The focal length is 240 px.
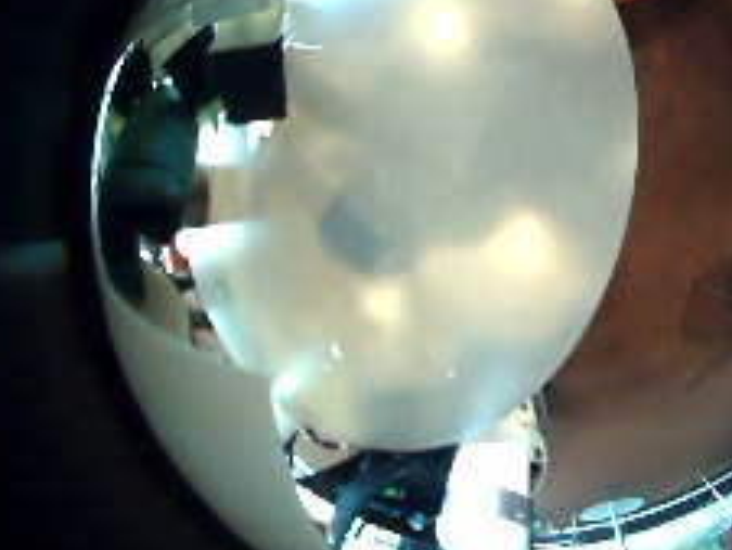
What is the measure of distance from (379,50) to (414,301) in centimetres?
23.2

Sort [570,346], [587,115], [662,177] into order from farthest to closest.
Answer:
1. [662,177]
2. [570,346]
3. [587,115]

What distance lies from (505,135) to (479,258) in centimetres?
10.0

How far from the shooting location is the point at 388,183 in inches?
8.26

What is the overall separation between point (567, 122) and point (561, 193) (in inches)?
2.24

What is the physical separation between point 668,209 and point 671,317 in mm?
526

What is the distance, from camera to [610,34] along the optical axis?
2.26 inches

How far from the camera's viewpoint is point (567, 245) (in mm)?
137

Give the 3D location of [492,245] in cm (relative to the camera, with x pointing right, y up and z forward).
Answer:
(9.3, 2.0, 17.2)

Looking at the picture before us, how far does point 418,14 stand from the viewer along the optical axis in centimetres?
15.3

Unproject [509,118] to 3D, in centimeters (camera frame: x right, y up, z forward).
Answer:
(9.1, 11.3, 13.3)

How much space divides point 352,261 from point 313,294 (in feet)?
0.26

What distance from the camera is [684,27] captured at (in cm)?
0.7

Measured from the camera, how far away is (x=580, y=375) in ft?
2.81

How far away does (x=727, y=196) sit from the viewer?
168mm

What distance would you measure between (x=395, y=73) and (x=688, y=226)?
1.17m

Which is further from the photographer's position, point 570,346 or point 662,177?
point 662,177

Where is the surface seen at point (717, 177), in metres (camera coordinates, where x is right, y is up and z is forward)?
(1.256, 0.284, 0.180)

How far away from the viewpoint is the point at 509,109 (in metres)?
0.13

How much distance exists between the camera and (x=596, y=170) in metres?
0.10

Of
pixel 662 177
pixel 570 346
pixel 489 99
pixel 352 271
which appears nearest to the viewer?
pixel 489 99

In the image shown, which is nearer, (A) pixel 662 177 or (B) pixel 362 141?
(B) pixel 362 141
